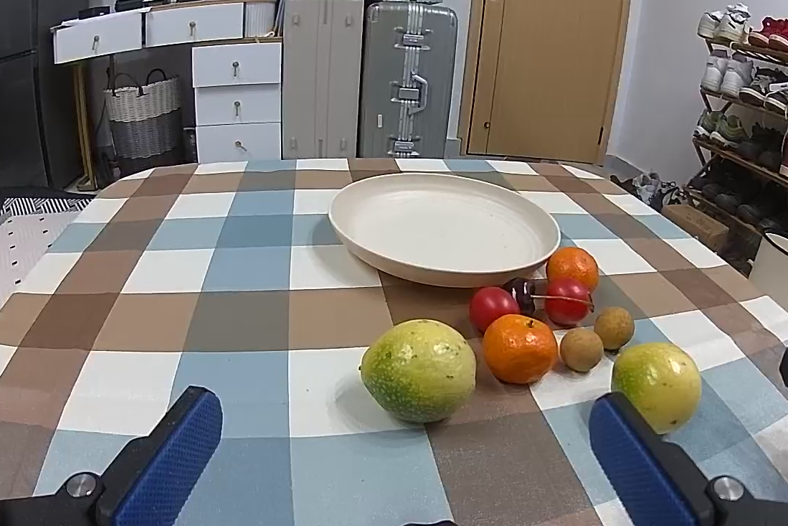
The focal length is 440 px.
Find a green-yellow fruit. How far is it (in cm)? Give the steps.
Pixel: (421, 371)
Edge pixels: (383, 408), (459, 332)
Size in pixels = sqrt((459 - 383)^2 + (408 - 332)^2) = 107 px
Actual size: about 5.6 cm
Distance from the camera = focal length * actual size / size in pixels = 440 * 5.6 / 107 = 23.0 cm
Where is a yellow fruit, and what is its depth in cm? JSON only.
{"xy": [657, 386], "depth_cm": 21.2}
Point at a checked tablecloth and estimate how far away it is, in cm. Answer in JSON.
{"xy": [244, 359], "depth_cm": 27.0}
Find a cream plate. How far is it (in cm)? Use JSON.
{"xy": [446, 231], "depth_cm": 44.7}
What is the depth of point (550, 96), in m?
2.39
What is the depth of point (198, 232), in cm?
41.5
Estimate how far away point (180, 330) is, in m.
0.29
